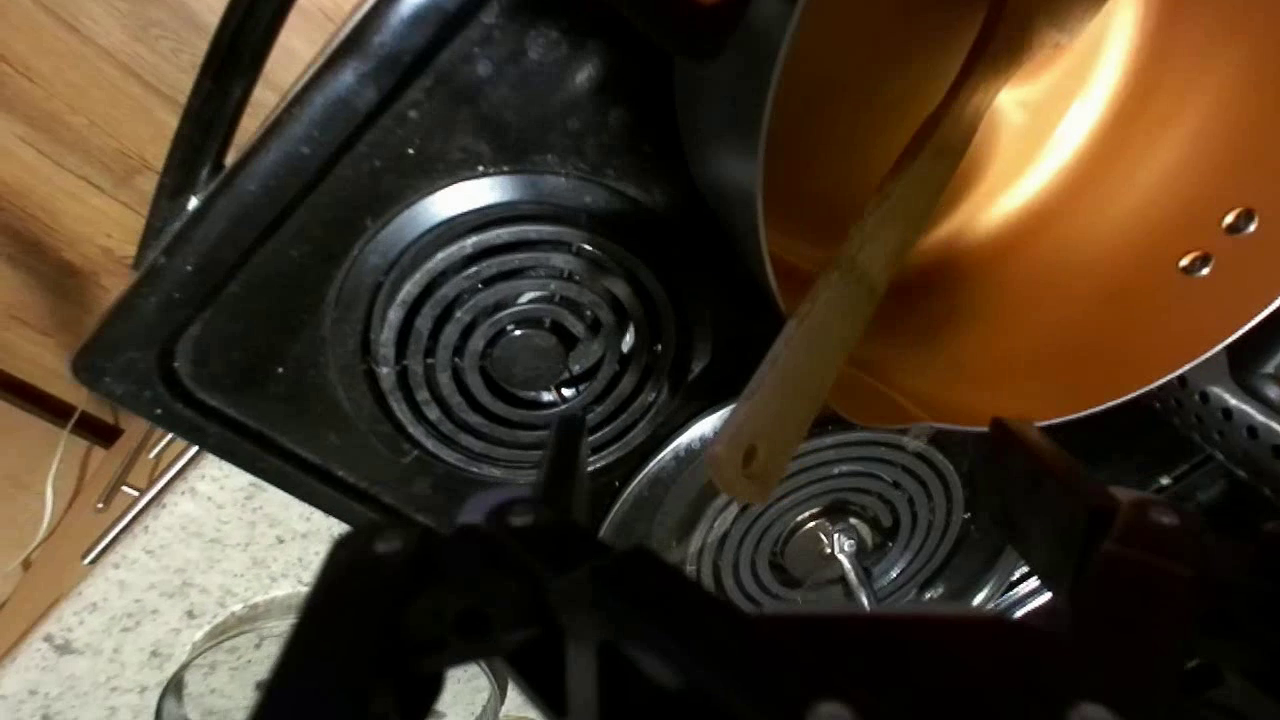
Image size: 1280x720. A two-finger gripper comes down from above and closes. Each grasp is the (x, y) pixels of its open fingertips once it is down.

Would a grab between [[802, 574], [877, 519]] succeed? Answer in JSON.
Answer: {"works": true}

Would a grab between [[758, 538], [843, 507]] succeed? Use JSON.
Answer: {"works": false, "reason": "misses"}

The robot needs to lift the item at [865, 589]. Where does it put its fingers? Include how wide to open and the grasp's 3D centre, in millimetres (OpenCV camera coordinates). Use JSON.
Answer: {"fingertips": [[813, 563], [870, 544]], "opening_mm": 34, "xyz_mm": [114, 112, 428]}

